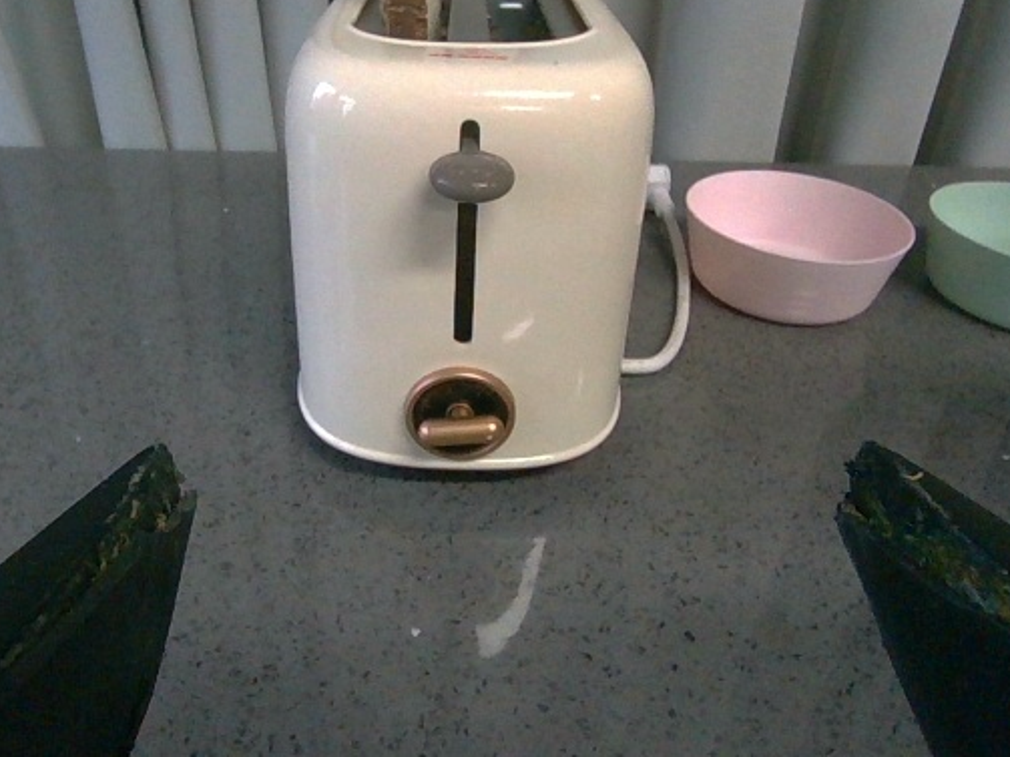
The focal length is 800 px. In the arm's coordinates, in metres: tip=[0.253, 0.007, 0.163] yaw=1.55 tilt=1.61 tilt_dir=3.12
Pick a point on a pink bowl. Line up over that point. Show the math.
Pink bowl: at (766, 270)
Going straight down, the gripper lands: below the image
Gap right in the image ≈ 0.160 m
Gap up in the image ≈ 0.271 m
Image right, in the arm's axes = (cos(yaw), sin(yaw)) = (cos(1.55), sin(1.55)) = (0.021, 1.000)
Image up, in the arm's axes = (-sin(yaw), cos(yaw)) = (-1.000, 0.021)
Move = gap right * image right + gap up * image up = 0.160 * (0.021, 1.000) + 0.271 * (-1.000, 0.021) = (-0.268, 0.166) m
Goal = tip + move = (0.253, 0.007) + (-0.268, 0.166) = (-0.015, 0.173) m
Length of the move = sqrt((-0.268)^2 + 0.166^2) = 0.315 m
Lined up before moving (within 0.02 m)? 0.315 >= 0.02, so no
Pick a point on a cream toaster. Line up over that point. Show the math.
Cream toaster: at (466, 165)
Going straight down, the gripper lands: below the image
Gap right in the image ≈ 0.001 m
Gap up in the image ≈ 0.125 m
Image right, in the arm's axes = (cos(yaw), sin(yaw)) = (cos(1.55), sin(1.55)) = (0.021, 1.000)
Image up, in the arm's axes = (-sin(yaw), cos(yaw)) = (-1.000, 0.021)
Move = gap right * image right + gap up * image up = 0.001 * (0.021, 1.000) + 0.125 * (-1.000, 0.021) = (-0.125, 0.004) m
Goal = tip + move = (0.253, 0.007) + (-0.125, 0.004) = (0.128, 0.011) m
Length of the move = sqrt((-0.125)^2 + 0.004^2) = 0.125 m
Lined up before moving (within 0.02 m)? 0.125 >= 0.02, so no
